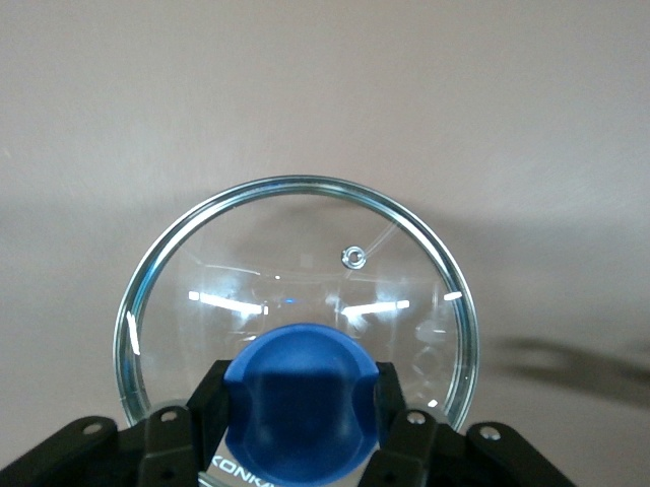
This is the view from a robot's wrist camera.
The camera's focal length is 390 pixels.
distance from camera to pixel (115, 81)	26cm
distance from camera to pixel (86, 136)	26cm
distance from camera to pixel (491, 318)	28cm
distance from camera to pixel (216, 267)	26cm
